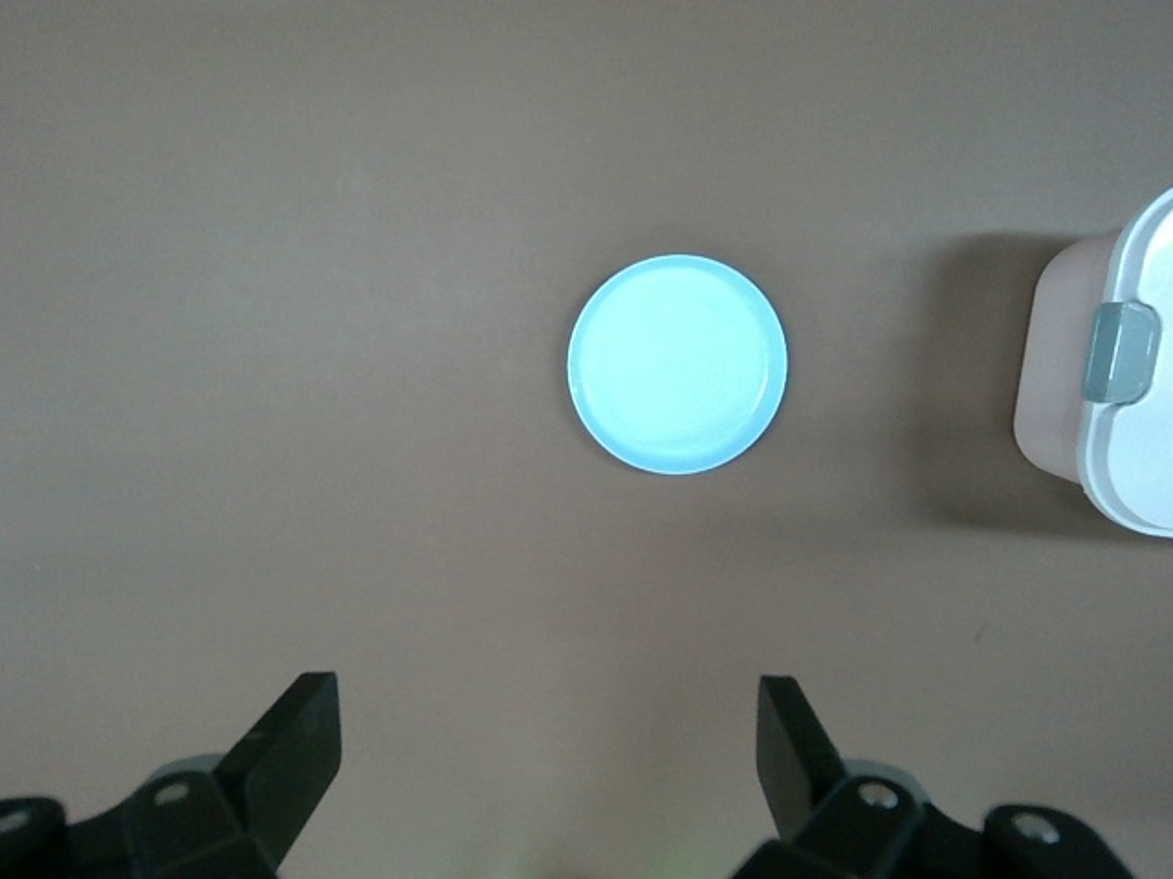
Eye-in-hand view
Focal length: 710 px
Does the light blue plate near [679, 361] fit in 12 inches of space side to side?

yes

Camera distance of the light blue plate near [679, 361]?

~61.6 centimetres

